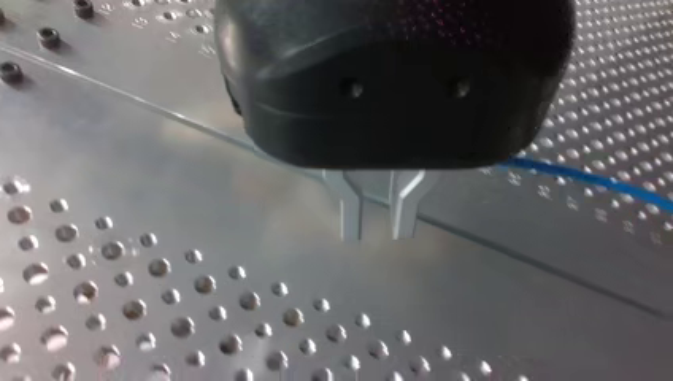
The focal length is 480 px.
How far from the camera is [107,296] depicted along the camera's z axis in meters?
0.190

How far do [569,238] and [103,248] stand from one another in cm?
24.4

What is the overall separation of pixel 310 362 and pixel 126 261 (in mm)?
87

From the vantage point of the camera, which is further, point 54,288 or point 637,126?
point 637,126

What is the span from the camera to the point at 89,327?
182 millimetres

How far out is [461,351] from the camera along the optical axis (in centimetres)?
22.2

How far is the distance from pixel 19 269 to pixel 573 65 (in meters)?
0.394

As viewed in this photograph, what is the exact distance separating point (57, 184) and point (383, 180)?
0.510ft

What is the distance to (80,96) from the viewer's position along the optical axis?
0.775ft

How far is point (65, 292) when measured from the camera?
0.187 meters

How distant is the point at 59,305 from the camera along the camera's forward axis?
0.602ft

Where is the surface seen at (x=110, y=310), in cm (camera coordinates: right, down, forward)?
(-9.0, 4.1, 18.8)

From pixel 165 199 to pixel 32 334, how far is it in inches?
2.91

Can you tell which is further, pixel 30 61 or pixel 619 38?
pixel 619 38

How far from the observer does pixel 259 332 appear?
0.656 feet

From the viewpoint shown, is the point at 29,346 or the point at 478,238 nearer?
the point at 29,346

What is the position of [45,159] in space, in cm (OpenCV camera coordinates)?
(-13.1, -2.0, 21.3)

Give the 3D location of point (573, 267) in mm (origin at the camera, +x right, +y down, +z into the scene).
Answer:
(129, 35, 270)

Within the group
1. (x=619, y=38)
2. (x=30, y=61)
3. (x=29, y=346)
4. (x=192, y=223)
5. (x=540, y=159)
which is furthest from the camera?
(x=619, y=38)

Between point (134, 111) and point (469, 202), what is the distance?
0.184m

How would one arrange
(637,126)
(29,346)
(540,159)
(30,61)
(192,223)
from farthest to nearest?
(637,126), (540,159), (30,61), (192,223), (29,346)

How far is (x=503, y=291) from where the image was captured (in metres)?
0.247

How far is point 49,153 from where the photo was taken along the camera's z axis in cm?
21.5
